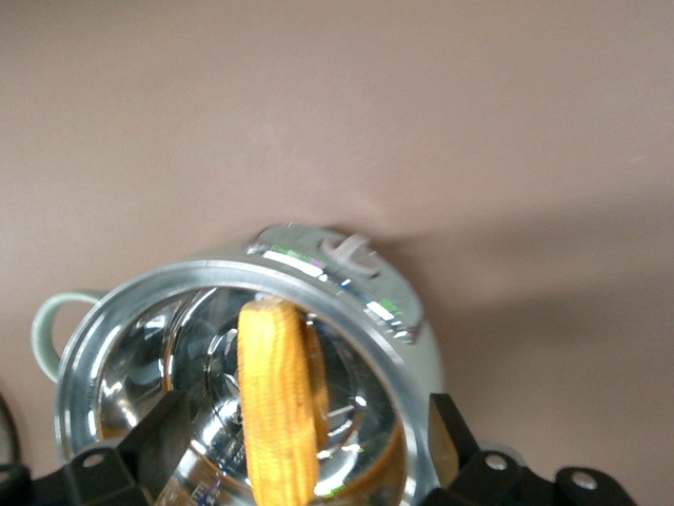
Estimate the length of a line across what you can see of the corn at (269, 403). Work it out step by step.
True span ≈ 4.9 cm
Endpoints: (242, 406), (312, 399)
Span in the image = √((312 − 242)² + (406 − 399)²) = 70 px
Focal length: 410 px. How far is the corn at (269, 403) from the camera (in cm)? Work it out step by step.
Distance from the camera = focal length × true span / span in the image = 410 × 4.9 / 70 = 28.7 cm
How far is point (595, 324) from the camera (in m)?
0.31
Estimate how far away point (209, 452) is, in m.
0.33
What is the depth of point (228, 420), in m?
0.34
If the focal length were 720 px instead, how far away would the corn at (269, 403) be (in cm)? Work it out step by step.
Distance from the camera = focal length × true span / span in the image = 720 × 4.9 / 70 = 50.4 cm
